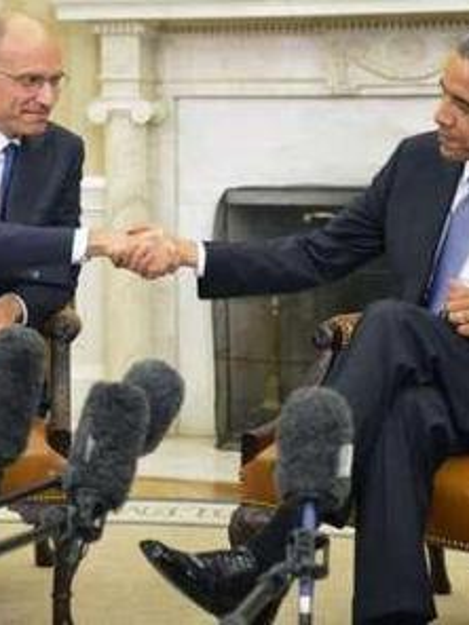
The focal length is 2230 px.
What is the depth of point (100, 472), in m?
2.677
